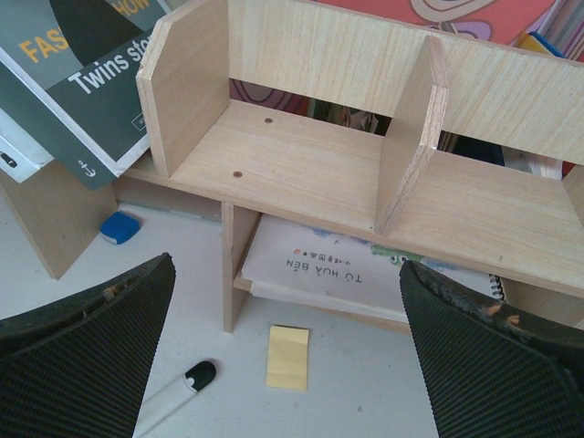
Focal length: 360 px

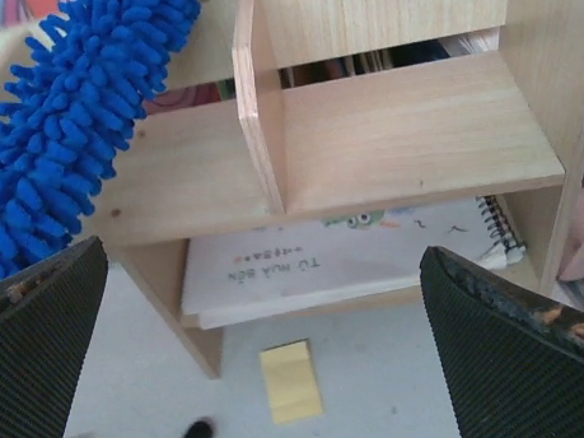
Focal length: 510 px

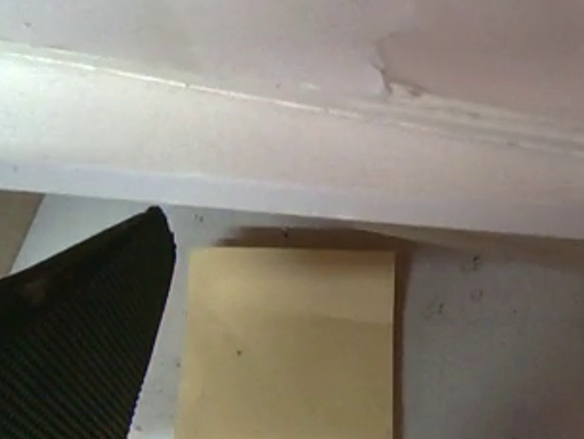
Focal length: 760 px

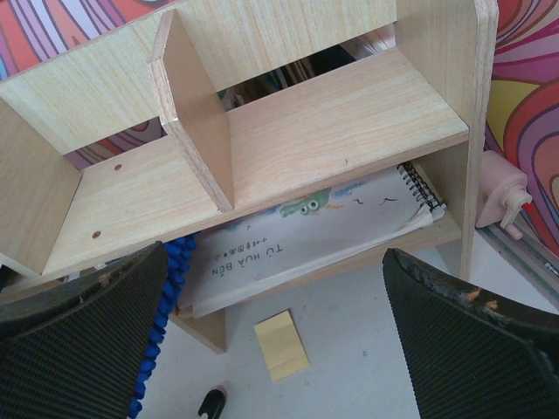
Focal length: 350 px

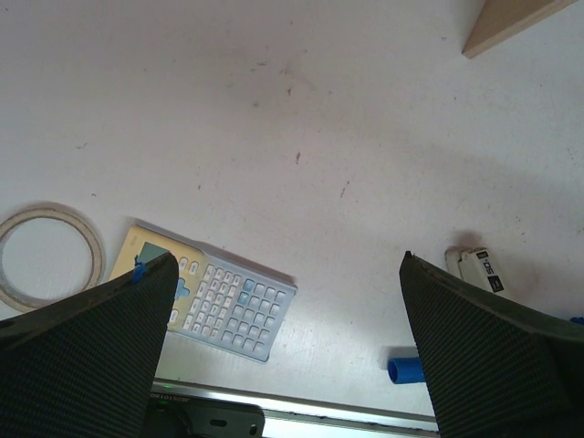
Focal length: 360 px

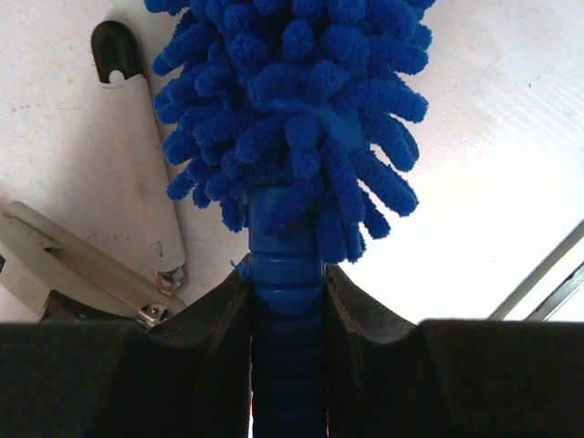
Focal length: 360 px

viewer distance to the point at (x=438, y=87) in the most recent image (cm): 19.5
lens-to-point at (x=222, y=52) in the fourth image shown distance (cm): 31.2
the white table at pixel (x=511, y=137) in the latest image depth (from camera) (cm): 19.3
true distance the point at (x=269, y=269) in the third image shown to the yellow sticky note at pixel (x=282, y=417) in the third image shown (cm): 3.6
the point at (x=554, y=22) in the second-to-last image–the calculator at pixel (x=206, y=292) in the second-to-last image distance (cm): 46.4
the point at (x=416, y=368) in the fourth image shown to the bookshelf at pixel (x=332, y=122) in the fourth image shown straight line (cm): 22.2
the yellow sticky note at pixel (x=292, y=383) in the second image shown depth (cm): 52.8
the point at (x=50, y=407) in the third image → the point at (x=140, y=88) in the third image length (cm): 5.6
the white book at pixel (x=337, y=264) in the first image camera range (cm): 40.4
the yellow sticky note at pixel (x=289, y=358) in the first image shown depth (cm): 46.1
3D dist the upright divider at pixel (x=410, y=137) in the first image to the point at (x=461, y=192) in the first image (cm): 11.9
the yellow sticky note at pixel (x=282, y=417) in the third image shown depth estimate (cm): 18.9
